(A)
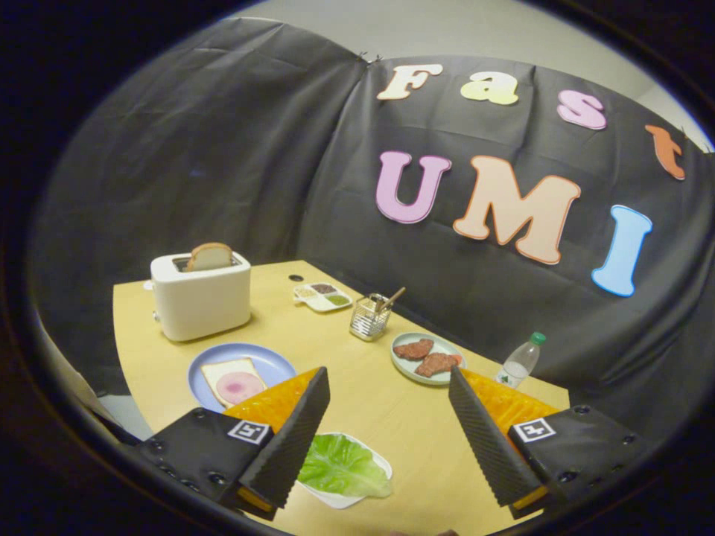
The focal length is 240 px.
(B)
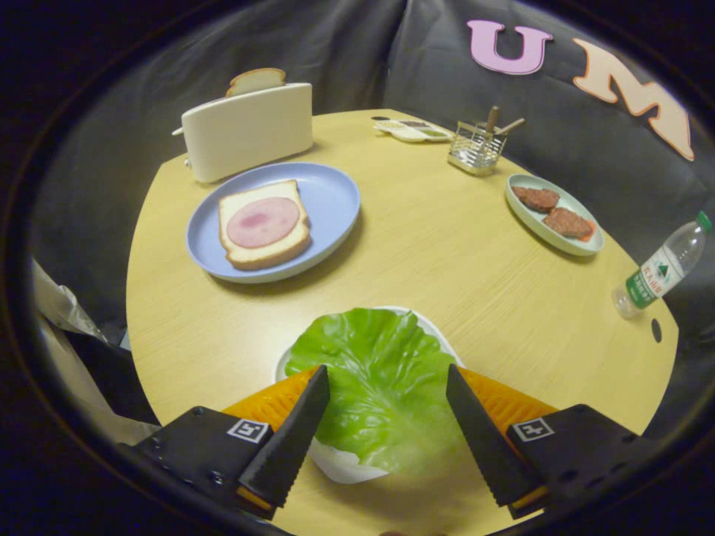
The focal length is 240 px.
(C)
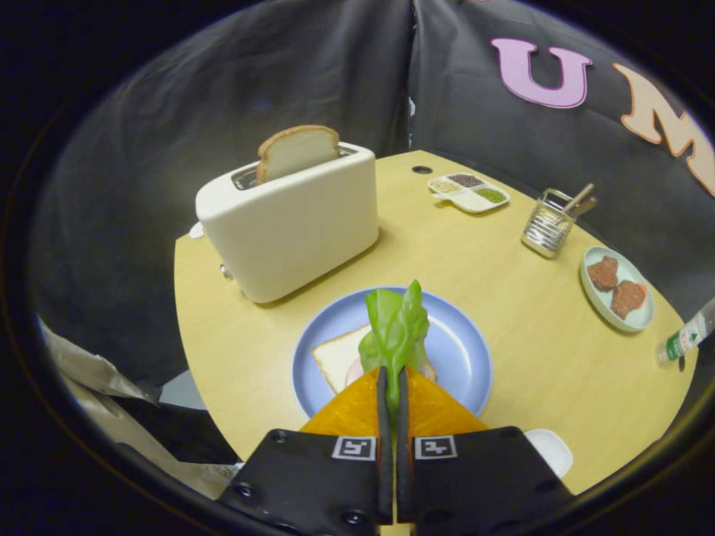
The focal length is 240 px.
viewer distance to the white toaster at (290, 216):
24.4 cm.
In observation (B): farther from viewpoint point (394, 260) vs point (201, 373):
Point (394, 260).
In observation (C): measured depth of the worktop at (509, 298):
29.4 cm.
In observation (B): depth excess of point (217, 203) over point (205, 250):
4.2 cm.
